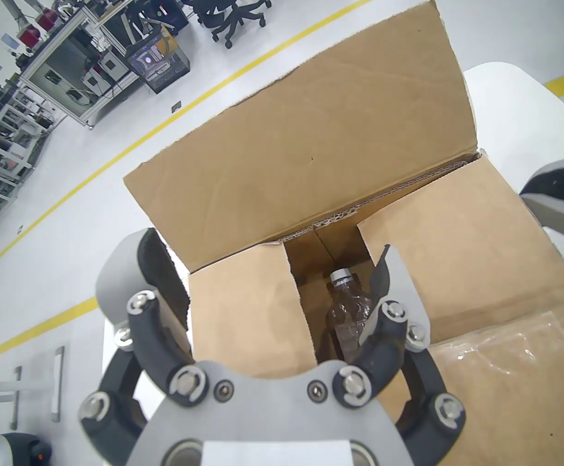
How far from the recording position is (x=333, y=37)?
1.522m

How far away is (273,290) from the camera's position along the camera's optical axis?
20.6 centimetres

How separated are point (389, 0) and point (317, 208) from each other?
2.183 m

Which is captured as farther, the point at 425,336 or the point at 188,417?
the point at 425,336

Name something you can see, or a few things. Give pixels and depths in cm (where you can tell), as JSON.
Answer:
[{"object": "clear plastic bottle", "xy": [342, 308]}, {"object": "cardboard box", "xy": [308, 167], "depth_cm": 19.6}]

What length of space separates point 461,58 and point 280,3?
184.1 centimetres

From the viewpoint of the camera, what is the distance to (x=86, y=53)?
2.225m

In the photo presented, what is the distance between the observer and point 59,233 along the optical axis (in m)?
1.960

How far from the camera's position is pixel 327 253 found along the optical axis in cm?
25.8

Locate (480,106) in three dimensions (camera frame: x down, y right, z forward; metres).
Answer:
(-0.215, 0.338, 0.359)

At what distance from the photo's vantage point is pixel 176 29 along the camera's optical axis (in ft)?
8.832

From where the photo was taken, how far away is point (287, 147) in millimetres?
189

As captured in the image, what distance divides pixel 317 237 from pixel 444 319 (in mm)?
125

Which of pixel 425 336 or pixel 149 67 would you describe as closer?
pixel 425 336

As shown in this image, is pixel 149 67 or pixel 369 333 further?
pixel 149 67

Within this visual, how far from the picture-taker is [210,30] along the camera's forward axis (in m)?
2.349

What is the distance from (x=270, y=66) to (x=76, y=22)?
2.110m

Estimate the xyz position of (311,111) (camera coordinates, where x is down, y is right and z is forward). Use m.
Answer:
(-0.097, 0.023, 0.176)
